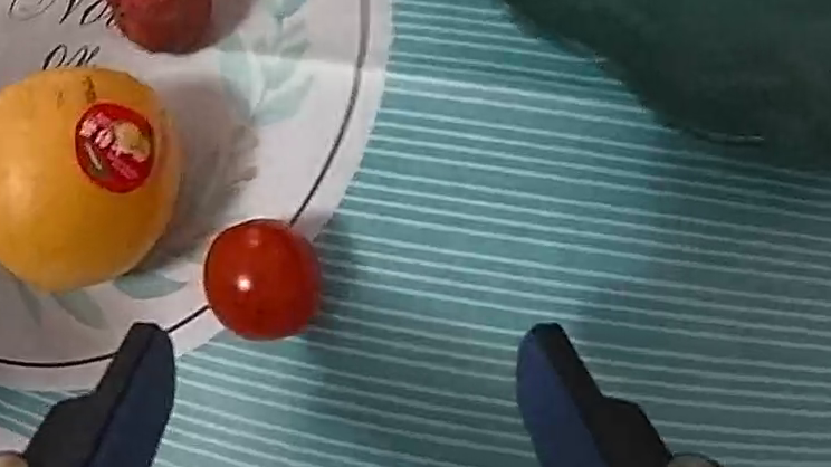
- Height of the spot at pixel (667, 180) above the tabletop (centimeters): 0.0
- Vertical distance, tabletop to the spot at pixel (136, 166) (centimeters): 3.4
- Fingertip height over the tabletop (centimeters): 3.0
